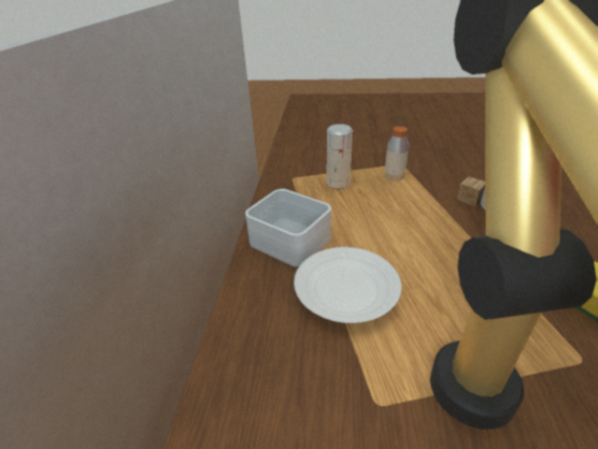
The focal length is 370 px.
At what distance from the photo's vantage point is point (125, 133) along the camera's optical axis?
611 mm

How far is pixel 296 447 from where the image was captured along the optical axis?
0.405 meters

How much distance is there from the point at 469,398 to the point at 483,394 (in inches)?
0.61

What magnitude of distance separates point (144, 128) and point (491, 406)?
2.170 feet

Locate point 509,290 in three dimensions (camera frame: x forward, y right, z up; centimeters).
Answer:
(29.9, 16.8, -5.3)

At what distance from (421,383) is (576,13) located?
397 mm

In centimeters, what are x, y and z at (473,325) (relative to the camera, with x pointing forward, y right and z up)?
(37.6, 17.5, -10.1)

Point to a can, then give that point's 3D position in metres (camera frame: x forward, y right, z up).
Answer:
[338,155], at (0.790, 0.084, 0.145)

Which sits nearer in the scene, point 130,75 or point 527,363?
point 527,363

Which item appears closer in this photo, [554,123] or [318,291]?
[554,123]

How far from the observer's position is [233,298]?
58.5cm

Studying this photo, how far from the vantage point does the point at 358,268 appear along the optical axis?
0.620 meters

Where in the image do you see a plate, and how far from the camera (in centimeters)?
[348, 284], 59.4 centimeters

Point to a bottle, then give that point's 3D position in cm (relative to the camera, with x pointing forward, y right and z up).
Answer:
[396,154], at (82.4, 21.5, 15.3)

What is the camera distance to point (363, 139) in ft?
3.468

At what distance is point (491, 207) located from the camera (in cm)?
32.2

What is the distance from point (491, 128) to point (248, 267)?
440mm

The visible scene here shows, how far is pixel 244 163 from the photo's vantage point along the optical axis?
140.1 centimetres

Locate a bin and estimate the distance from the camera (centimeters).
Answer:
[290, 219], 74.9 centimeters

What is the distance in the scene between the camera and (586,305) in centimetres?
52.9

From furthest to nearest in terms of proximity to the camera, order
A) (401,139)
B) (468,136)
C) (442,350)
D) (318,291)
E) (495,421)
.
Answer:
(468,136) → (401,139) → (318,291) → (442,350) → (495,421)
